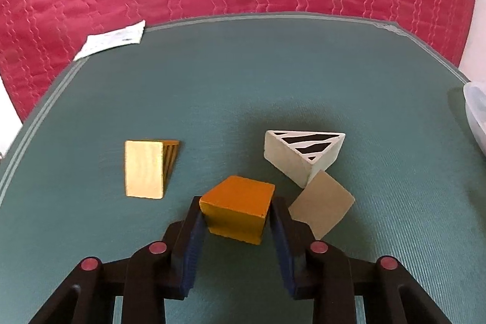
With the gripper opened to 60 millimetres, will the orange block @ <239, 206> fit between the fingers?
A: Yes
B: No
A
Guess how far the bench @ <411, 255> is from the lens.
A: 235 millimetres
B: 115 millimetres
B
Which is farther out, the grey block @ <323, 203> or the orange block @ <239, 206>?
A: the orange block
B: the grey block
B
